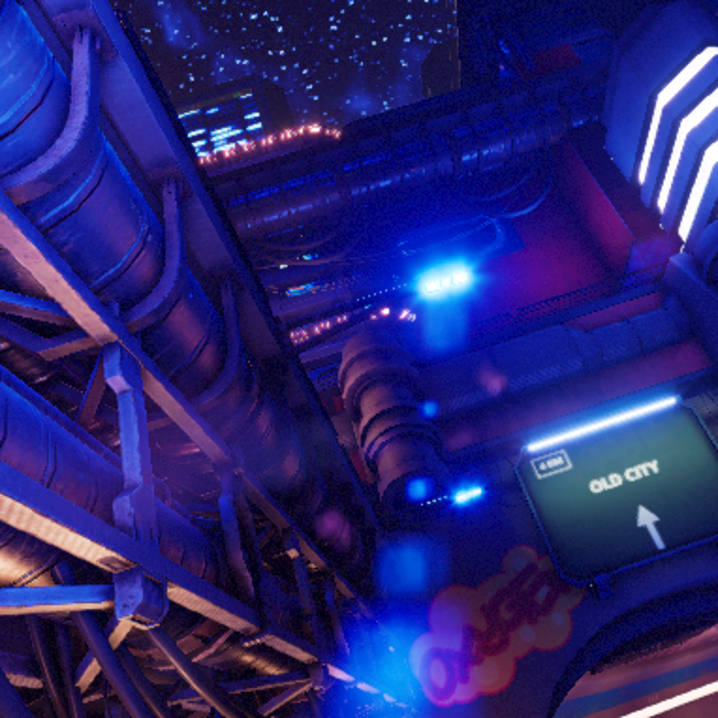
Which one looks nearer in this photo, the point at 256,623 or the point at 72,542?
the point at 72,542

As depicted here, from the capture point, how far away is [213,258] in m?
8.10

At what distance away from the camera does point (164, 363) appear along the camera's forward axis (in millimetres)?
6810

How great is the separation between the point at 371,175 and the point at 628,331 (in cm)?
2207

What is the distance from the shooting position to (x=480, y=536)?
2227cm

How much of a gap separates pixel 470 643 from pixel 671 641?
47.2 ft

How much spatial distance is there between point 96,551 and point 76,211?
2.83 metres

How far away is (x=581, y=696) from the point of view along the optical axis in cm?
3426

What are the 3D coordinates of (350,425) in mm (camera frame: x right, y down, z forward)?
(-284, 3234, 28069)

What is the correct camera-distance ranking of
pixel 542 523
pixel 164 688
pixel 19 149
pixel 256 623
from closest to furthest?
pixel 19 149 < pixel 256 623 < pixel 164 688 < pixel 542 523

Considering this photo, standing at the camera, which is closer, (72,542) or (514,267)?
(72,542)

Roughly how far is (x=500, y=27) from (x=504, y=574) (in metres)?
46.2

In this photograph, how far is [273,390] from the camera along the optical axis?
34.7ft

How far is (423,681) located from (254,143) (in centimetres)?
4659

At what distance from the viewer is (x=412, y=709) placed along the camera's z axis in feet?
56.3

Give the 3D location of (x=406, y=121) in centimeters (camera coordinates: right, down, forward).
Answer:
(362, -1605, 4417)

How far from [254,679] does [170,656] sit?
3104 mm

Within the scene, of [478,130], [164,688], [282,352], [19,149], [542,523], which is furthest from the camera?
[478,130]

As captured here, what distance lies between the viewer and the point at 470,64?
251ft

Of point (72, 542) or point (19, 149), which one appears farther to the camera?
point (19, 149)

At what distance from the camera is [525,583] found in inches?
821

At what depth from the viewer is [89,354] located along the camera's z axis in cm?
640

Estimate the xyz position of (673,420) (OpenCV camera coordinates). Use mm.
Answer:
(12626, 2451, 22705)
